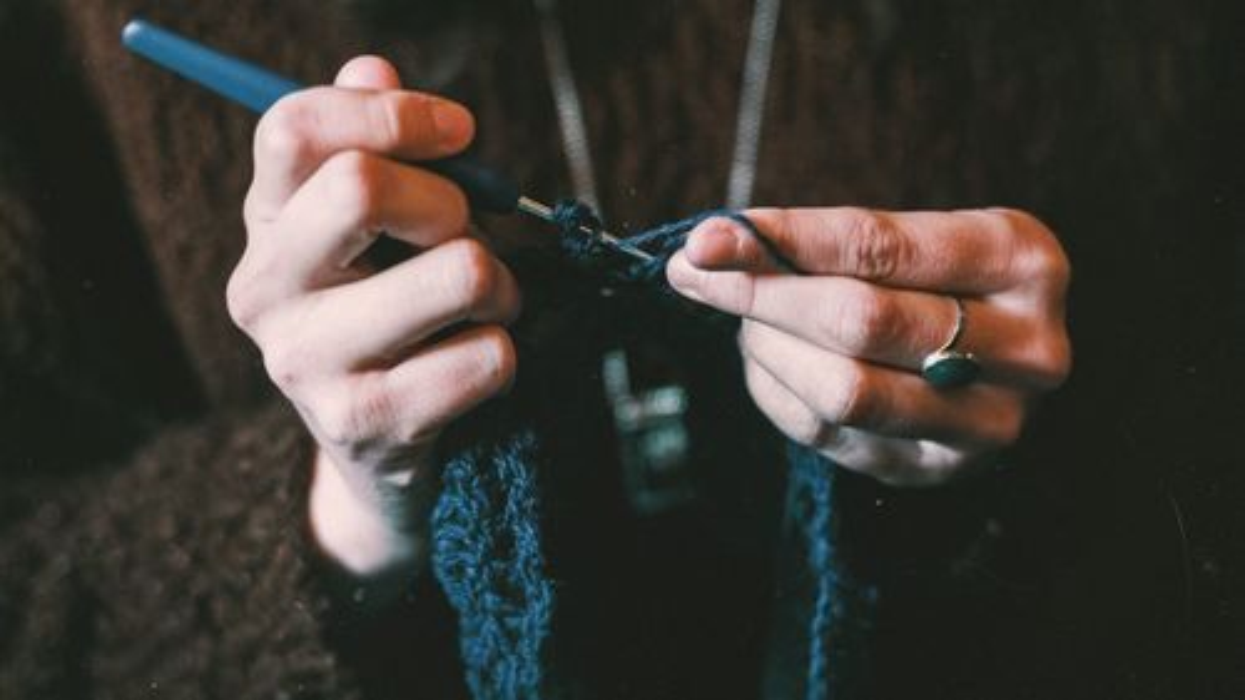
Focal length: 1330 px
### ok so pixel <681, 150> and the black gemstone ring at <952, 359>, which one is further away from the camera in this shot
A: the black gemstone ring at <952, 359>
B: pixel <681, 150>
B

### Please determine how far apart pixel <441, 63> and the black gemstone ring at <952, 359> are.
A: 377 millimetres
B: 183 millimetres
B

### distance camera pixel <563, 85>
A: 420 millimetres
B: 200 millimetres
A

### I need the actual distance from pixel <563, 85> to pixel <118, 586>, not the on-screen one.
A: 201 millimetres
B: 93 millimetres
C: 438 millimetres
A

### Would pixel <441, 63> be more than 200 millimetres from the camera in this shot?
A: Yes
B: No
A

